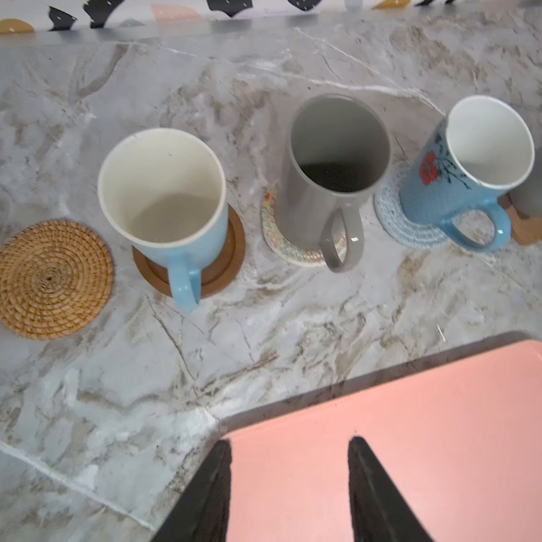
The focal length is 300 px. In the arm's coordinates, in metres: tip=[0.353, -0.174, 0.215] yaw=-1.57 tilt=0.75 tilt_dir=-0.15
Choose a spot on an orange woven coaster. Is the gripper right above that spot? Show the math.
Orange woven coaster: at (48, 285)
Spot straight below the gripper: (256, 405)
Error right in the image ≈ -0.196 m
Error up in the image ≈ 0.104 m
Image right, in the arm's axes = (cos(yaw), sin(yaw)) = (cos(-1.57), sin(-1.57)) = (0.001, -1.000)
Image up, in the arm's axes = (-sin(yaw), cos(yaw)) = (1.000, 0.001)
Move = error right * image right + error up * image up = -0.196 * (0.001, -1.000) + 0.104 * (1.000, 0.001) = (0.104, 0.196) m
New position = tip + move = (0.353, -0.174) + (0.104, 0.196) = (0.457, 0.022) m
Length of the move = sqrt(0.104^2 + 0.196^2) = 0.222 m
Lined up (within 0.02 m)? 0.222 >= 0.02, so no
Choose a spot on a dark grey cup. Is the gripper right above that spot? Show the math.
Dark grey cup: at (337, 153)
Spot straight below the gripper: (256, 405)
Error right in the image ≈ 0.066 m
Error up in the image ≈ 0.207 m
Image right, in the arm's axes = (cos(yaw), sin(yaw)) = (cos(-1.57), sin(-1.57)) = (0.001, -1.000)
Image up, in the arm's axes = (-sin(yaw), cos(yaw)) = (1.000, 0.001)
Move = error right * image right + error up * image up = 0.066 * (0.001, -1.000) + 0.207 * (1.000, 0.001) = (0.207, -0.066) m
New position = tip + move = (0.353, -0.174) + (0.207, -0.066) = (0.560, -0.240) m
Length of the move = sqrt(0.207^2 + (-0.066)^2) = 0.217 m
Lined up (within 0.02 m)? 0.217 >= 0.02, so no
